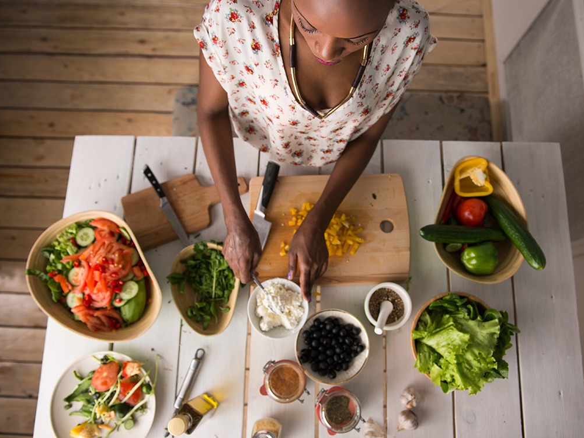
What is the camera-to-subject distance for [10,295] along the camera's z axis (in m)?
2.23

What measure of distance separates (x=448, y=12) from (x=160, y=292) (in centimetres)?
247

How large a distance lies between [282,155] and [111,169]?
651 mm

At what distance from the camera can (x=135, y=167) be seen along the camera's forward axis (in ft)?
5.04

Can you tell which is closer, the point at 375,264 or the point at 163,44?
the point at 375,264

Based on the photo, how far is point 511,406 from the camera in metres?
1.35

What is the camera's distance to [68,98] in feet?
8.12

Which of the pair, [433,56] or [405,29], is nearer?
[405,29]

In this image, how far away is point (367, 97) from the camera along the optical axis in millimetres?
1131

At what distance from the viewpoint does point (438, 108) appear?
2.23m

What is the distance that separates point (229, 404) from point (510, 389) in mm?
928

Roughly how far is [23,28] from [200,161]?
1916 mm

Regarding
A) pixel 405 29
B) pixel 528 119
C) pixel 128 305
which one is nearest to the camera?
pixel 405 29

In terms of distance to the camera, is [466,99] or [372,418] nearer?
[372,418]

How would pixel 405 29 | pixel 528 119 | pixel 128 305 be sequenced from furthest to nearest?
1. pixel 528 119
2. pixel 128 305
3. pixel 405 29

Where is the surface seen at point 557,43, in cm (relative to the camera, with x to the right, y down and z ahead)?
(124, -82, 191)

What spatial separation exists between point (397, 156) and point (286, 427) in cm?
103

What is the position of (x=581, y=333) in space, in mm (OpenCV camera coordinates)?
(1247, 492, 1766)

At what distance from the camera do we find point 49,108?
247 centimetres

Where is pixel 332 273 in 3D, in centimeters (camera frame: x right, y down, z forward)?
(13, 18, 136)

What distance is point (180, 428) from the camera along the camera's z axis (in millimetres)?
1144

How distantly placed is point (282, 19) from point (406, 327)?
3.36 ft

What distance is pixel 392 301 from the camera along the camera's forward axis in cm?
134
